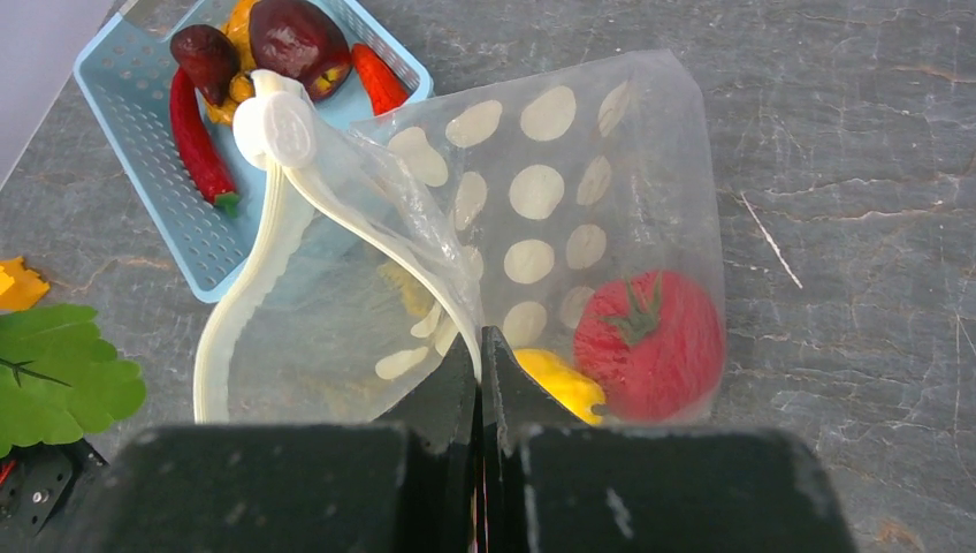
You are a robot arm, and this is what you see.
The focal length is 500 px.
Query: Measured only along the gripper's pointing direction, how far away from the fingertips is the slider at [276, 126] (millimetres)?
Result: Something like 13mm.
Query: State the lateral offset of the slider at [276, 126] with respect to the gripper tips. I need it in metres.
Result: Around 0.044m to the left.
